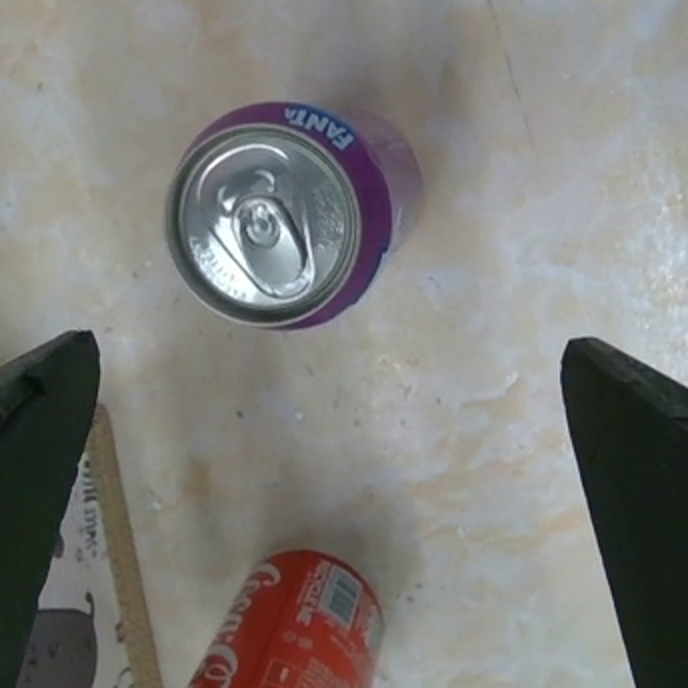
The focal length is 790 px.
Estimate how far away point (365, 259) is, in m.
0.209
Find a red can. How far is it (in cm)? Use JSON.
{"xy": [299, 639], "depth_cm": 28.0}
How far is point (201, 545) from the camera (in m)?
0.354
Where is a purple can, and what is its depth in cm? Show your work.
Location: (295, 197)
Opposite edges: (275, 326), (308, 104)
Span in the image = sqrt((308 - 275)^2 + (326 - 104)^2) = 224 px
Physical span: about 6.1 cm
Distance = focal length * physical span / span in the image = 790 * 6.1 / 224 = 21.5 cm
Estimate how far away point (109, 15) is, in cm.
32.7
